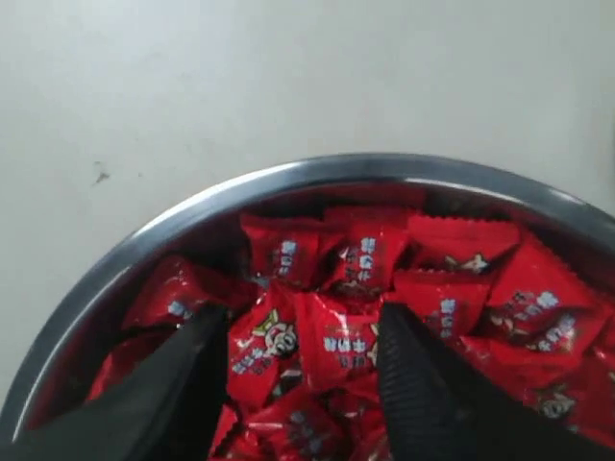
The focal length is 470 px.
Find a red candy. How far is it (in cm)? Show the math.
Pixel: (338, 336)
Edges: (337, 299), (337, 385)
Apparent size = 385 - 299 = 86 px
Real size: about 2.6 cm
Distance = focal length * real size / apparent size = 470 * 2.6 / 86 = 14.2 cm
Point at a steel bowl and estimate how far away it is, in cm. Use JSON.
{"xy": [199, 228], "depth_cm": 13.7}
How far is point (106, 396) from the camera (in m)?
0.075
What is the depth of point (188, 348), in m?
0.091
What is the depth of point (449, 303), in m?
0.139
